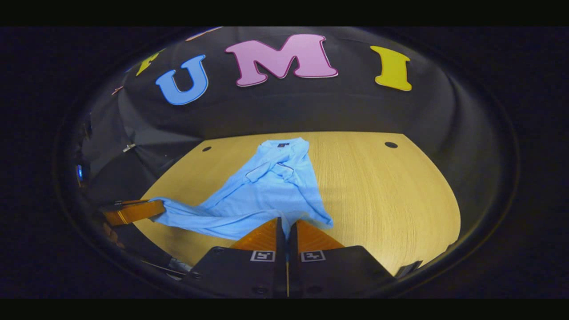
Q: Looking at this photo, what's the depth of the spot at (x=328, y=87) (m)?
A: 0.464 m
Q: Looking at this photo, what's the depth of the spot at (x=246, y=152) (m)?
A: 0.633 m
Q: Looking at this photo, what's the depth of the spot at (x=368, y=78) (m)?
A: 0.388 m
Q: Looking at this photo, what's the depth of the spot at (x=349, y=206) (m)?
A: 0.310 m
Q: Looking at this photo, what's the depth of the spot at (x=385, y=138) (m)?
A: 0.587 m
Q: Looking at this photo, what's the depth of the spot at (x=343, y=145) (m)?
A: 0.565 m
